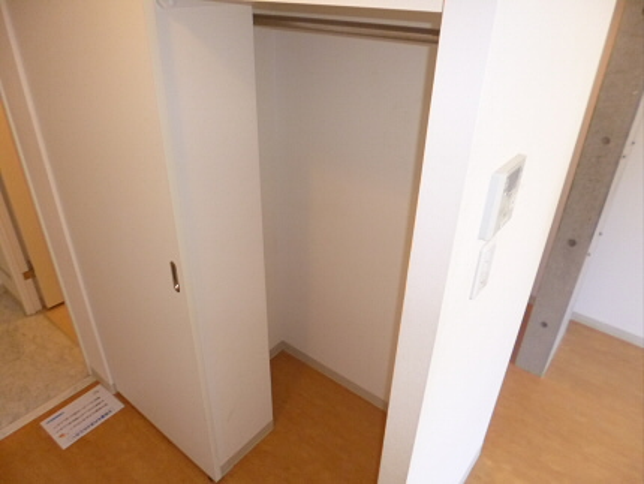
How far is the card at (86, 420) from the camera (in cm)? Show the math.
Opposite edges: (51, 437), (112, 393)
Physical span ≈ 35.4 cm
Apparent span = sqrt((112 - 51)^2 + (437 - 393)^2) = 75 px
Focal length ≈ 450 px
Distance = focal length * physical span / apparent span = 450 * 35.4 / 75 = 212.4 cm
